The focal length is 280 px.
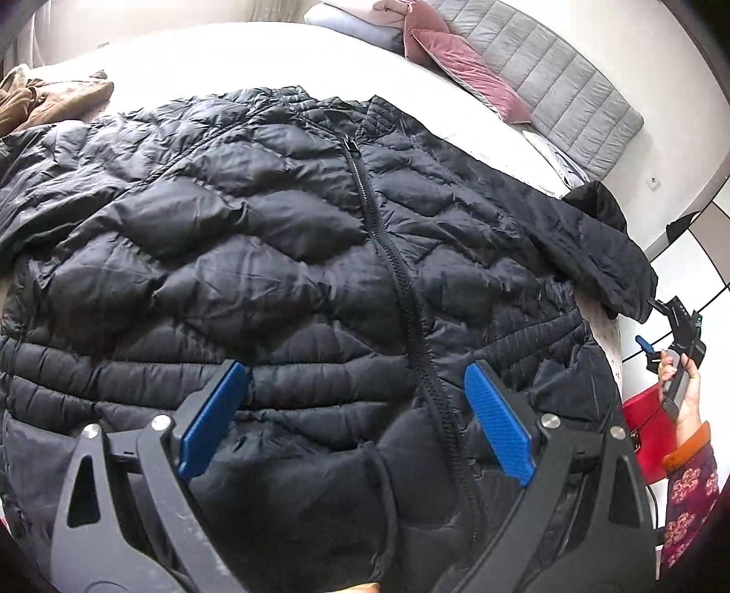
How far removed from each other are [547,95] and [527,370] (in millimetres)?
1600

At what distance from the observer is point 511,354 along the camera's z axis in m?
0.197

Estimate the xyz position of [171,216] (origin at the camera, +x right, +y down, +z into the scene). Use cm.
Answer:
(-11.2, -4.6, 14.0)

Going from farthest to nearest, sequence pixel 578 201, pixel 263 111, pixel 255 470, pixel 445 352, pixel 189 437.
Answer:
pixel 578 201
pixel 263 111
pixel 445 352
pixel 255 470
pixel 189 437

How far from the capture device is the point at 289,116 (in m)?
0.257

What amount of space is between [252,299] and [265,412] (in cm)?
5.9

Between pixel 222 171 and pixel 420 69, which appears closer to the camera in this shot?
pixel 222 171

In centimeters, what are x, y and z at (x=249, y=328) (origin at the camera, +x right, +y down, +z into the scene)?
(-5.4, 1.9, 13.6)

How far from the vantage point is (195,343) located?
0.400 ft

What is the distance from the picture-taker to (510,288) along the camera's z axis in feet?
0.785

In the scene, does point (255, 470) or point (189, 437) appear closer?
point (189, 437)

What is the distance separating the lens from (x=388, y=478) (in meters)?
0.118

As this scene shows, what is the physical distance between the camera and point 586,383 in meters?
0.200

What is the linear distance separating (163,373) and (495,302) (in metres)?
0.244

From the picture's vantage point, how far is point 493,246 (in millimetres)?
252

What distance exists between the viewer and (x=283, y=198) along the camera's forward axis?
0.611 ft

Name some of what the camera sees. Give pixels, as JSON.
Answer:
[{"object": "bed", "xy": [219, 59]}]

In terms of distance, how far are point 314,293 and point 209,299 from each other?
59mm
